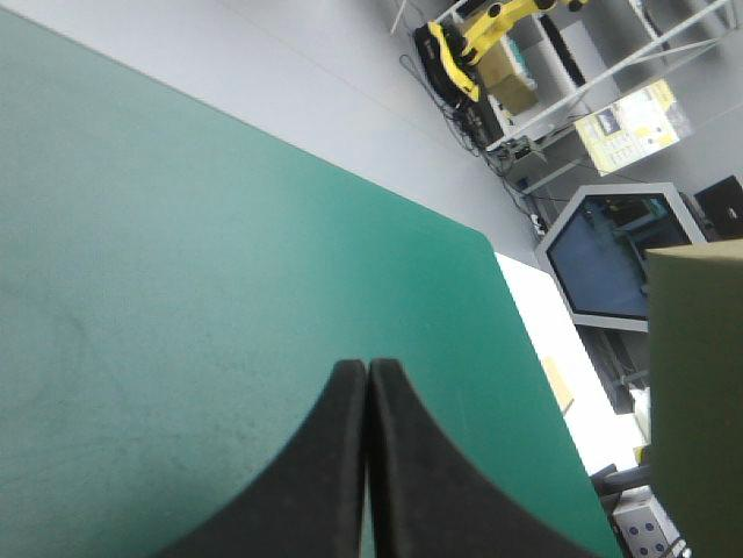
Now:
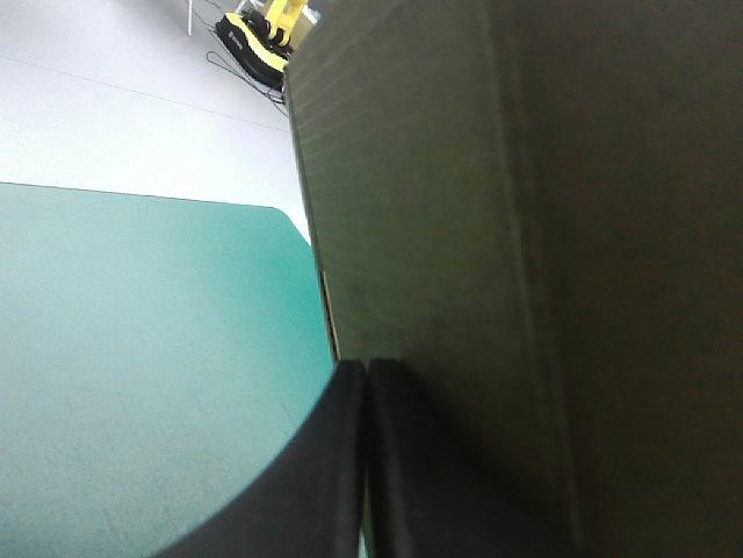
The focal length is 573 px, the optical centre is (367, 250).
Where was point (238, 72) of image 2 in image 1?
[422, 80]
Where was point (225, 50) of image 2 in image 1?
[417, 56]
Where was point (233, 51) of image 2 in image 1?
[424, 59]
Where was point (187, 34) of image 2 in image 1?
[389, 32]
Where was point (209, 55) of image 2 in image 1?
[403, 57]
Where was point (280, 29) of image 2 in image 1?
[474, 49]
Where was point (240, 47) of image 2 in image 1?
[432, 56]
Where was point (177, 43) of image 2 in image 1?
[377, 38]
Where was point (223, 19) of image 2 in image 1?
[424, 26]
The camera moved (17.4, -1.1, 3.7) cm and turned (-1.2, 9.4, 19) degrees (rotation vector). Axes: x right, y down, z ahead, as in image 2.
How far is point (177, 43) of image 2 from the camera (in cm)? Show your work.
Same point in image 1: (377, 38)
Lens distortion: small
With the camera's turn undone = (377, 38) rotated by (1.2, -9.4, -19) degrees = (210, 44)
Parallax in x = 210 - 177 = 33 px
Pixels from centre = 210 - 367 = -157 px
Depth = (focal length * move right - pixels from centre * move ahead) / parallax = (573 * 17.4 - (-157) * 3.7) / 33 = (9970.2 - (-580.9)) / 33 = 10551.1 / 33 = 319.7 cm
